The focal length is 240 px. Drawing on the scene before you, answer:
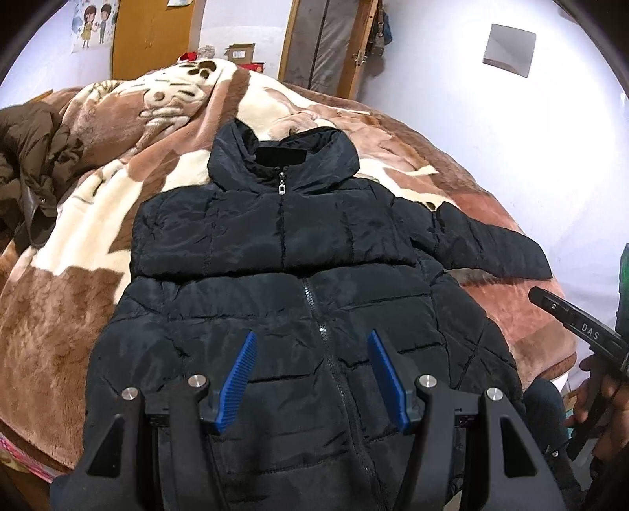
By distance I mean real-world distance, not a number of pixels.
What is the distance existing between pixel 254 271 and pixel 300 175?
0.718ft

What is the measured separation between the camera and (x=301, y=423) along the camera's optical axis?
0.177m

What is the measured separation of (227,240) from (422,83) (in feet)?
6.915

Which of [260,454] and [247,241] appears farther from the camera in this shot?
[247,241]

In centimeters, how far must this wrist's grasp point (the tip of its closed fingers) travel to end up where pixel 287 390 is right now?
10.0

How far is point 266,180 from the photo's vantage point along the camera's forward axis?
0.404 metres

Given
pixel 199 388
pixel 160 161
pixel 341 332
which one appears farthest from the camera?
pixel 160 161

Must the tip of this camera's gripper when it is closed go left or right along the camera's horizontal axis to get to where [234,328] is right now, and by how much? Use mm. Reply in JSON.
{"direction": "left", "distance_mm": 77}

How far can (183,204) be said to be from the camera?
1.003ft

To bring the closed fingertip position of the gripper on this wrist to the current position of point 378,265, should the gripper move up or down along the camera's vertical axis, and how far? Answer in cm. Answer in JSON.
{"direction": "up", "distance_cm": 4.1}

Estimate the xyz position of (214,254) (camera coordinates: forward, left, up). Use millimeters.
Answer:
(274, 116, 18)

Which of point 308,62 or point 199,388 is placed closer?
point 199,388

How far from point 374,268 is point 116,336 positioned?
32.2 centimetres

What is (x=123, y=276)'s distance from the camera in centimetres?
27.5

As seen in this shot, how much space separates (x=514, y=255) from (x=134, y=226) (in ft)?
2.325

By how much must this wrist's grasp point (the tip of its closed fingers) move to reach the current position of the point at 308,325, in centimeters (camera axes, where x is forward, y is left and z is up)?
(12.1, 0.2, -2.5)

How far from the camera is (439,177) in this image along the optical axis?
0.610 metres

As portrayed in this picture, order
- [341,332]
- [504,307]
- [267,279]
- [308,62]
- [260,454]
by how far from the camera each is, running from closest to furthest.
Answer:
[260,454] < [341,332] < [267,279] < [504,307] < [308,62]

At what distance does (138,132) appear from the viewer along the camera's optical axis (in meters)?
0.444

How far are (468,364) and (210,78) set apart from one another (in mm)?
919

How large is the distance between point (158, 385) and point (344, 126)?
0.947 m

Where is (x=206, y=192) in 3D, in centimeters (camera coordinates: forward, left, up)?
(32.7, 15.7, 11.6)

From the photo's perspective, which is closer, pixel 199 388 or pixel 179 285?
pixel 199 388

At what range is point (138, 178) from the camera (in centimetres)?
42.8

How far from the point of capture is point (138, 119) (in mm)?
424

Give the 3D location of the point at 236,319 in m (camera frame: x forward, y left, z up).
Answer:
(0.242, 0.078, -0.052)

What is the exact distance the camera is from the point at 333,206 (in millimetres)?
358
